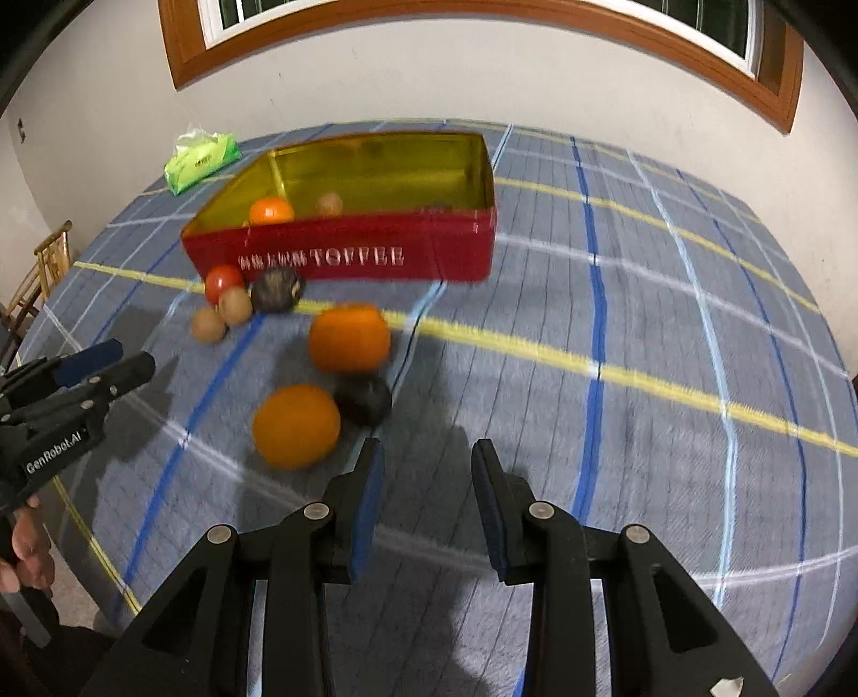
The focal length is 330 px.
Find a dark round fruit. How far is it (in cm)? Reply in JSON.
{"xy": [364, 400], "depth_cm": 14.3}
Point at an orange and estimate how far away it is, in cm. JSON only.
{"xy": [349, 337], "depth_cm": 14.8}
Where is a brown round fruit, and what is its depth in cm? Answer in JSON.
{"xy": [207, 327], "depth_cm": 17.6}
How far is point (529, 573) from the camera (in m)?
0.064
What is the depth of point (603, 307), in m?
0.194
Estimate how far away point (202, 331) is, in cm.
17.5
